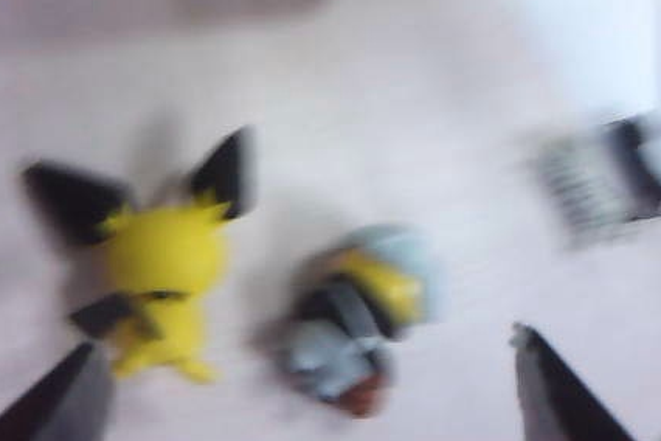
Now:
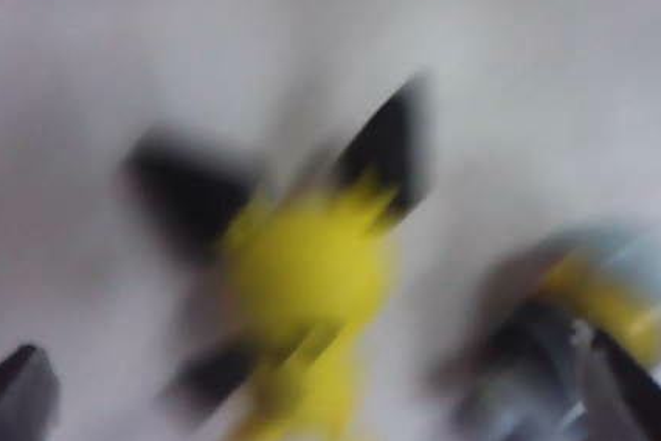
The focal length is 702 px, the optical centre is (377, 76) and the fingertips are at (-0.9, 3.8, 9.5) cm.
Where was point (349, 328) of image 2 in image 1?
[197, 294]
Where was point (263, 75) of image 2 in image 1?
[127, 119]
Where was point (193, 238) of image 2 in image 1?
[74, 231]
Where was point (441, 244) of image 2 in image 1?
[264, 244]
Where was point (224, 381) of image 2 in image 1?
[103, 324]
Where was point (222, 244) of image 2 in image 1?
[98, 236]
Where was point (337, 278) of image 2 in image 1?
[188, 261]
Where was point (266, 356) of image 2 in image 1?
[132, 313]
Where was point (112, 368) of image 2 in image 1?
[12, 320]
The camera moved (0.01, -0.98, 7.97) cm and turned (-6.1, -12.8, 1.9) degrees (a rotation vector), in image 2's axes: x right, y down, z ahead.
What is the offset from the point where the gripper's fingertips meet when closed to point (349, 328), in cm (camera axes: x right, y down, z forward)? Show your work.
In image 1: (197, 294)
Lens distortion: small
With the camera's turn undone = (197, 294) rotated by (6.1, 12.8, -1.9) degrees = (366, 212)
Parallax in y = 212 - 328 = -116 px
Pixels from centre = 212 - 76 = 136 px
Depth = (focal length · move down - pixels from centre · move ahead) / parallax = (702 · (-0.98) - 136 · 7.97) / (-116) = (-687.96 - 1083.92) / (-116) = -1771.88 / (-116) = 15.3 cm
Right of the camera = (x - centre x) · depth / focal length = (349 - 377) · 15.3 / 702 = -0.6 cm
Down from the camera = (y - centre y) · depth / focal length = (328 - 76) · 15.3 / 702 = 5.5 cm
Offset = (right, down, depth) - fingertips = (-0.6, 5.5, 15.3) - (-0.9, 3.8, 9.5) = (0.3, 1.7, 5.8) cm
Would the fingertips close on that exact spot? no
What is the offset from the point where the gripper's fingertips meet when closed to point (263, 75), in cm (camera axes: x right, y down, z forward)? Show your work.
In image 1: (127, 119)
Lens distortion: small, but there's too little parallax to triangulate reliably
Estimated depth ≈ 17.6 cm
Right of the camera = (x - centre x) · depth / focal length = (263 - 377) · 17.6 / 702 = -2.9 cm
Down from the camera = (y - centre y) · depth / focal length = (75 - 76) · 17.6 / 702 = 0.0 cm
Offset = (right, down, depth) - fingertips = (-2.9, 0.0, 17.6) - (-0.9, 3.8, 9.5) = (-2.0, -3.8, 8.1) cm
Would the fingertips close on that exact spot? no
